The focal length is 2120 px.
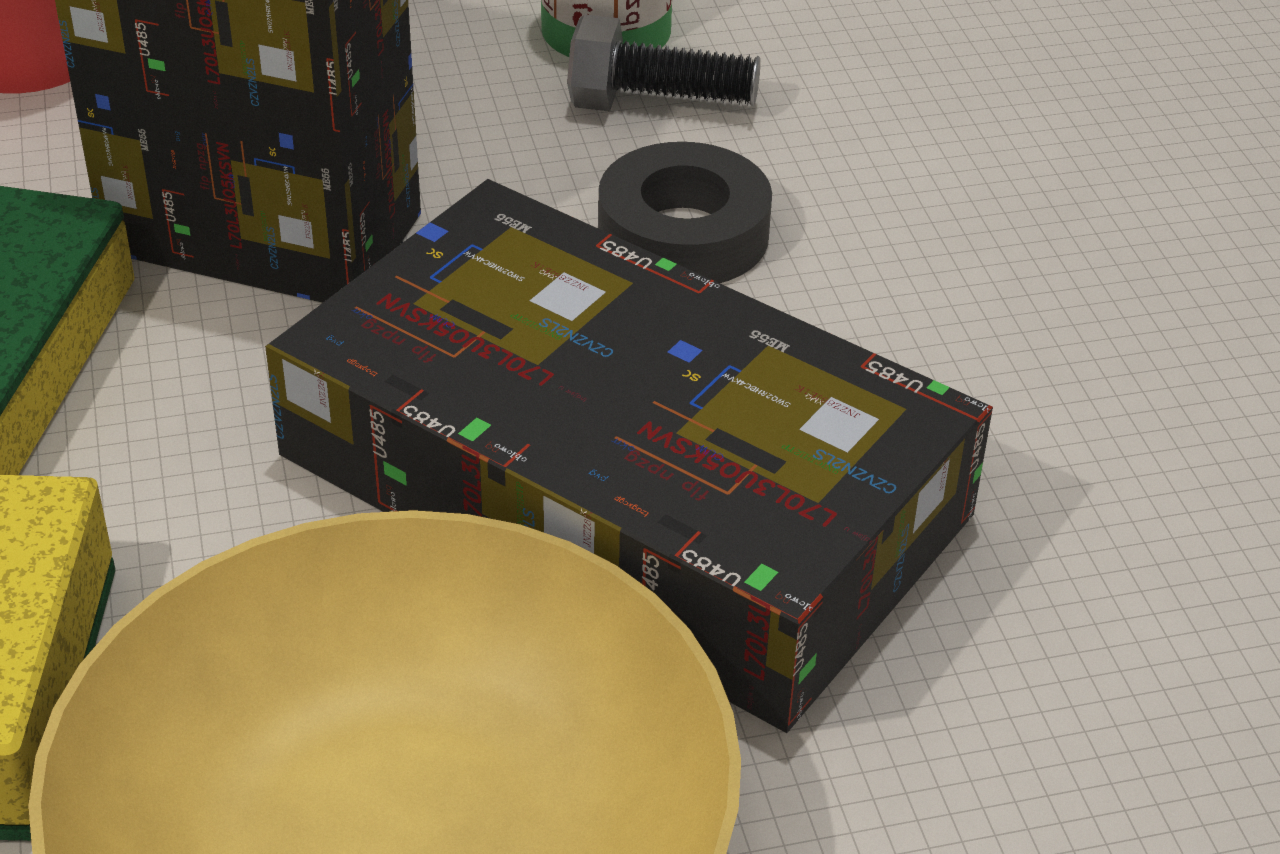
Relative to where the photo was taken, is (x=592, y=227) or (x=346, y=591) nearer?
(x=346, y=591)

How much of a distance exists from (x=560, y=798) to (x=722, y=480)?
10.2 cm

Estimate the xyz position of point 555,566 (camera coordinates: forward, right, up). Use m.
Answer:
(0.602, -0.024, -0.040)

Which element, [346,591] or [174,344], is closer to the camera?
[346,591]

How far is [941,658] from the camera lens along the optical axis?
0.623 metres

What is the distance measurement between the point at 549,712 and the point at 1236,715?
0.197m

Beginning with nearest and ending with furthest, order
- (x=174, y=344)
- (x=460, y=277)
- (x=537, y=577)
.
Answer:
(x=537, y=577)
(x=460, y=277)
(x=174, y=344)

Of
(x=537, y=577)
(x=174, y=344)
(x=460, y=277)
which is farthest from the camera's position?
(x=174, y=344)

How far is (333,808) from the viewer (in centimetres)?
57.3

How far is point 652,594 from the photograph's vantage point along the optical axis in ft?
1.928

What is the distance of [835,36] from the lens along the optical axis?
0.874m

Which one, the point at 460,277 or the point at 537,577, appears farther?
the point at 460,277

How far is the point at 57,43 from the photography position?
819 millimetres

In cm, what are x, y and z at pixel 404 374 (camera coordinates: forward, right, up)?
(64.0, -7.1, 1.6)

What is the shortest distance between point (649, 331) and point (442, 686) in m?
0.131

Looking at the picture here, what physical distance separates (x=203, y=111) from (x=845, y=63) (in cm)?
28.1

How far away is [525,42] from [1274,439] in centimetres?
34.5

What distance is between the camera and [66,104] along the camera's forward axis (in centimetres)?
82.5

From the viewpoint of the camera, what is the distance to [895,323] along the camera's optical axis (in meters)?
0.737

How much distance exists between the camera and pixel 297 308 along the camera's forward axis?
0.736 metres

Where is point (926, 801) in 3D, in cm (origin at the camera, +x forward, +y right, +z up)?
(58.4, 7.9, -10.3)

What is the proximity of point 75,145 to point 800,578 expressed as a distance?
373 millimetres

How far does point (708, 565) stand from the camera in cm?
58.4
